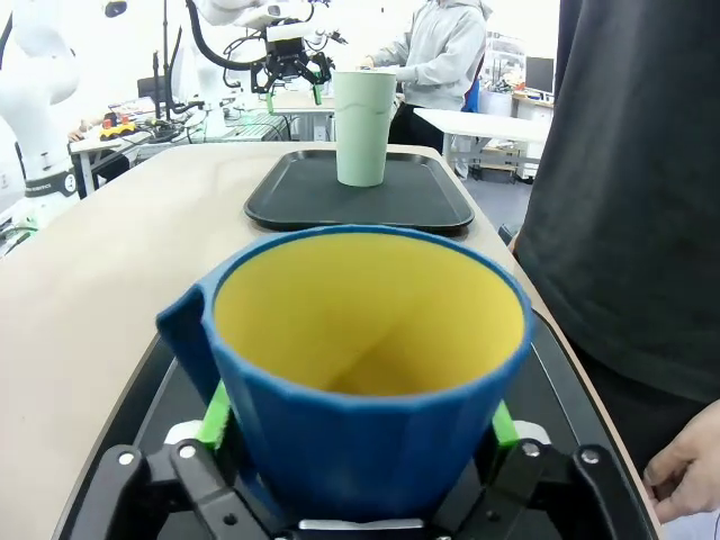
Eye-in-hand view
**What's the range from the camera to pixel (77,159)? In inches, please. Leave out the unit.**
64.6

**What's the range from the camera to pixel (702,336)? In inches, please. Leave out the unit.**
7.9

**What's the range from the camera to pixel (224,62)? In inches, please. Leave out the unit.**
29.9

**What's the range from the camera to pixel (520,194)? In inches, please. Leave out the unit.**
133.0

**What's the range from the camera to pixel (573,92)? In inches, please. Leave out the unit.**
12.0

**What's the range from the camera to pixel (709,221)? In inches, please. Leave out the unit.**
7.2

